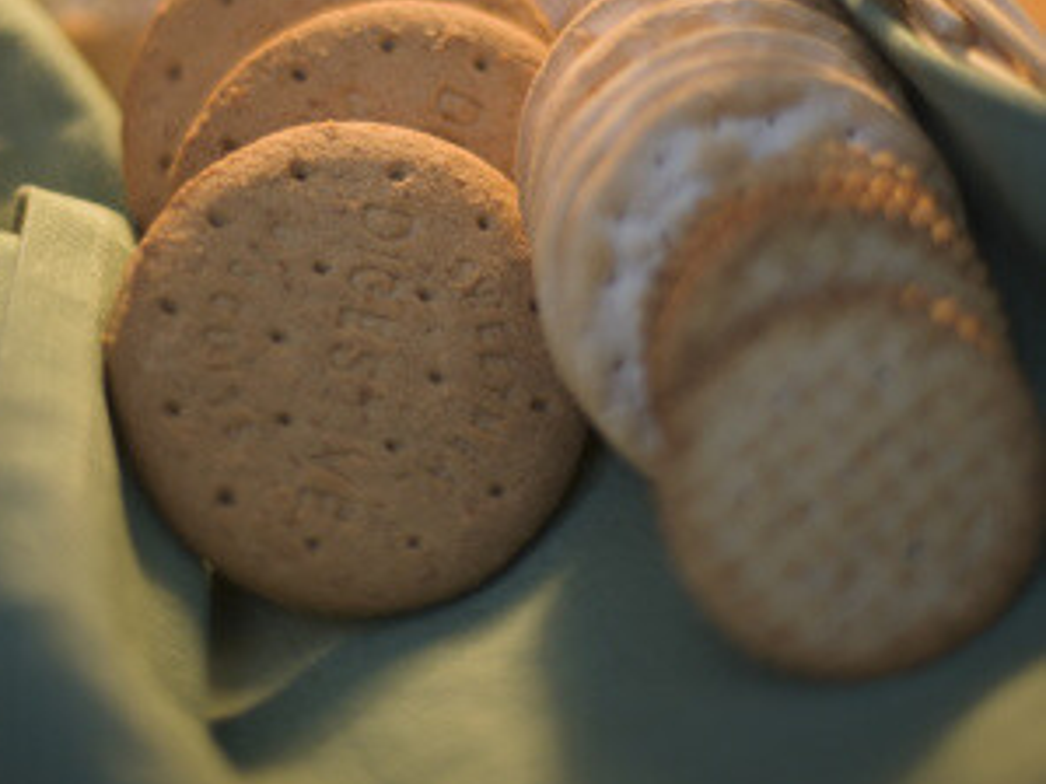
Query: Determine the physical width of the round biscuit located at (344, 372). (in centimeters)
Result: 6.5 cm or so.
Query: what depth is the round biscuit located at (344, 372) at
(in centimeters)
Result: About 36.6 cm from the camera.
